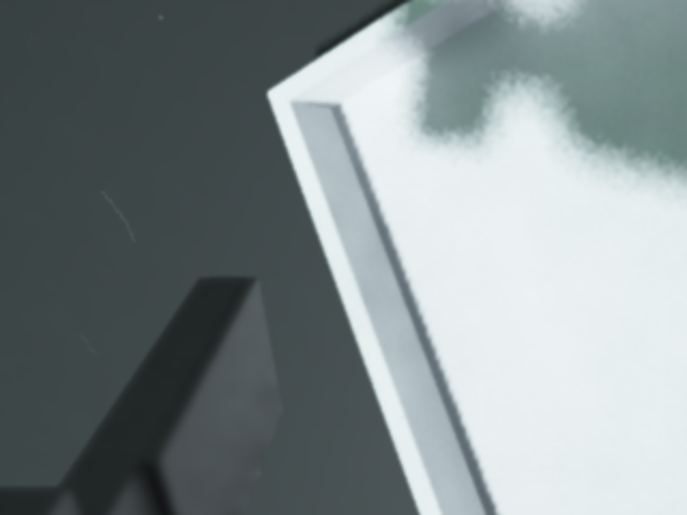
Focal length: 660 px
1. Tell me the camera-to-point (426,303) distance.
Approximately 5.4 inches.
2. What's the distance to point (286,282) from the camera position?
6.3 inches from the camera.
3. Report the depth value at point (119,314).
Looks like 7.6 inches.
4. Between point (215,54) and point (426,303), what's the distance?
approx 3.3 inches
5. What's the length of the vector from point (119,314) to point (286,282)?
It's about 2.2 inches.
